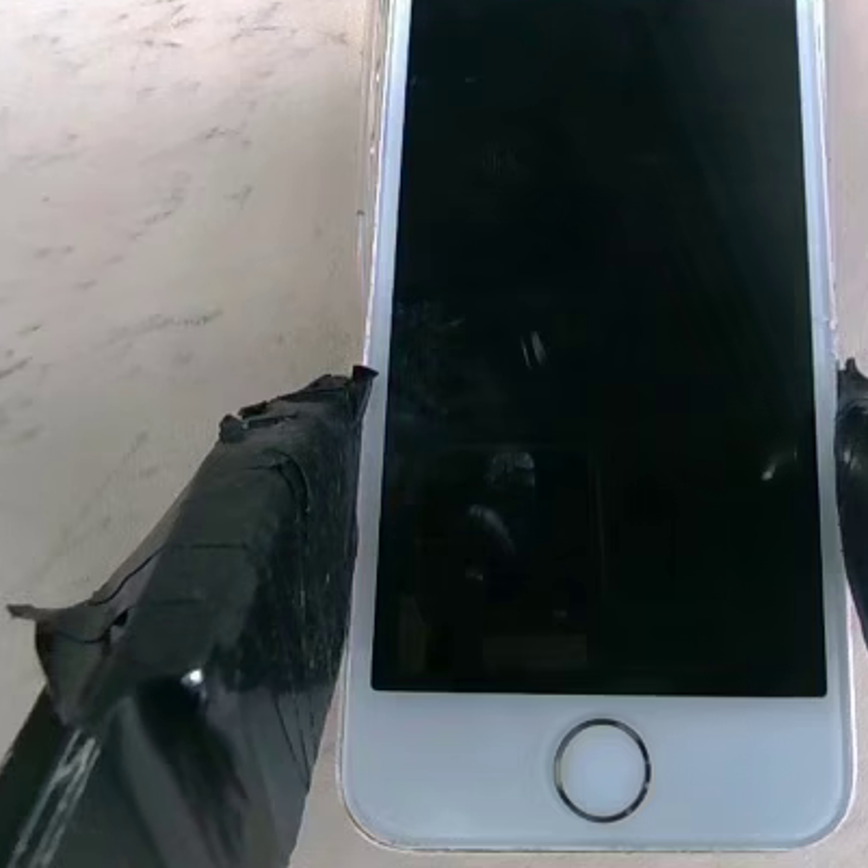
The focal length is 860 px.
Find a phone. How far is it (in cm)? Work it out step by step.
Location: (600, 639)
Edges: (366, 358), (832, 358)
Apparent size = 832 − 366 = 466 px
Actual size ≈ 5.3 cm
Distance = focal length × actual size ÷ apparent size = 860 × 5.3 ÷ 466 = 9.8 cm
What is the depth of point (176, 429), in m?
0.104
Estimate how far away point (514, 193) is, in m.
0.100
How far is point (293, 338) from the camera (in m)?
0.106
